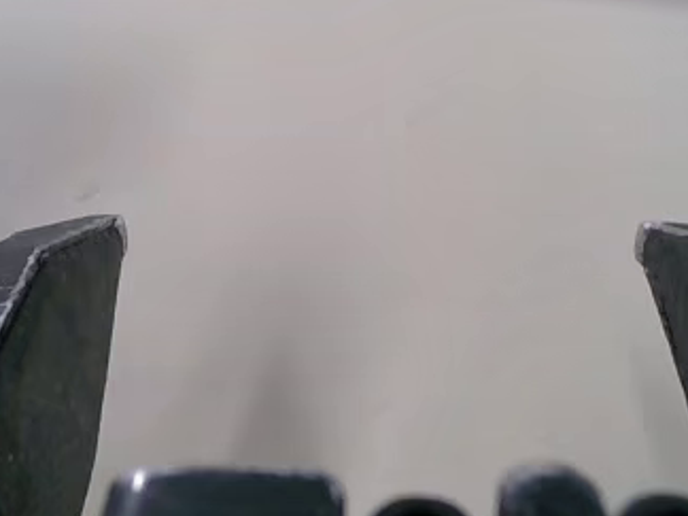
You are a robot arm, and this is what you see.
How far away from the viewer does the spot at 75,332 sit? Report lengths in centimetres. Reply in plain English.
I'd estimate 8.3 centimetres.

Looking at this photo, what's the depth of the spot at 22,474? Report lengths in centimetres. Reply in plain English.
Roughly 6.8 centimetres.

Tell me if the spot at 5,302 is beyond 5 centimetres from the camera. Answer yes or no.
yes

Need depth of the spot at 77,268 from the camera. Report lengths in centimetres. Reply in plain English.
Close to 8.5 centimetres.

What's the distance from my viewpoint to the spot at 317,274? Report lengths in centimetres. Reply in plain English.
Estimated at 15.5 centimetres.

